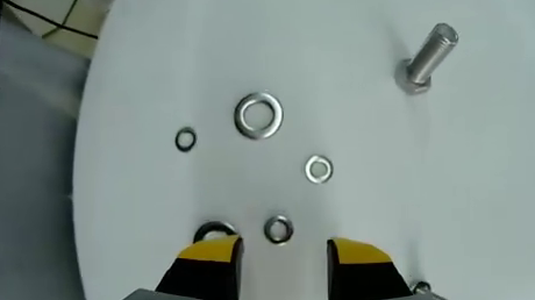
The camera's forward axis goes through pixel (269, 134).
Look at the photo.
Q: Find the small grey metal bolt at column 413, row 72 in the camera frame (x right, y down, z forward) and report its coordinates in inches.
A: (4.1, -1.8, 6.4)
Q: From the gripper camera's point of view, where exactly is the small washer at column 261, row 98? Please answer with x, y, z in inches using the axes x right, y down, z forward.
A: (-0.4, -1.0, 7.1)
